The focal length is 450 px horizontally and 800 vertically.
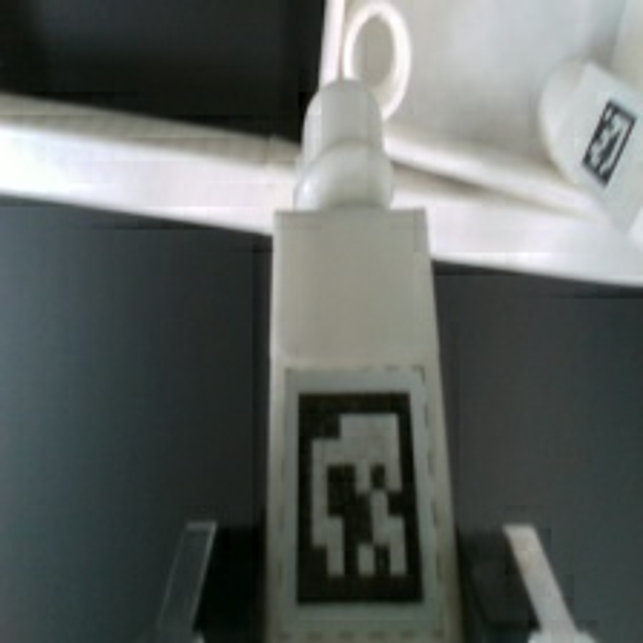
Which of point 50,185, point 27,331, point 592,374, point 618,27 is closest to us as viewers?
point 50,185

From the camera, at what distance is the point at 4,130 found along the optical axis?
0.216 meters

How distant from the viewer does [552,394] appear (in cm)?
31.5

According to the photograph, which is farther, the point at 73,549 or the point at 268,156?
the point at 73,549

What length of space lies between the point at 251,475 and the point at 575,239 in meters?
0.220

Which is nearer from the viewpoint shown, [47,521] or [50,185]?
[50,185]

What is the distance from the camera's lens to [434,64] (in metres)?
0.249

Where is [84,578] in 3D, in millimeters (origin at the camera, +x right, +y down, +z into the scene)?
(-178, 108, 335)

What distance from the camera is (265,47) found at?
24.3 cm

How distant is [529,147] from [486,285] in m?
0.053

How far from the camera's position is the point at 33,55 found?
0.780 ft

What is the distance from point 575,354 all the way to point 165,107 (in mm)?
274

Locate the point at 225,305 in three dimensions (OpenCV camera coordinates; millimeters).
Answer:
(-63, -4, 282)

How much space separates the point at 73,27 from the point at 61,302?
0.094 metres

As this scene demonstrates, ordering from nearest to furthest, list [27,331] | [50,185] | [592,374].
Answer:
[50,185]
[27,331]
[592,374]

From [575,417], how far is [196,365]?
262mm

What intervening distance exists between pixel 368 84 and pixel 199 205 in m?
0.094

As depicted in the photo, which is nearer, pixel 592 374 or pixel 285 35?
pixel 285 35

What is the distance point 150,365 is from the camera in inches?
11.43

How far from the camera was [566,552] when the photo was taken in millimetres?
357

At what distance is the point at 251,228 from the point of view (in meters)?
0.237

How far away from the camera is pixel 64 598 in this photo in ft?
1.111

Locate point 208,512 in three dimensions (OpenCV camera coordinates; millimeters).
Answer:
(-84, 79, 325)
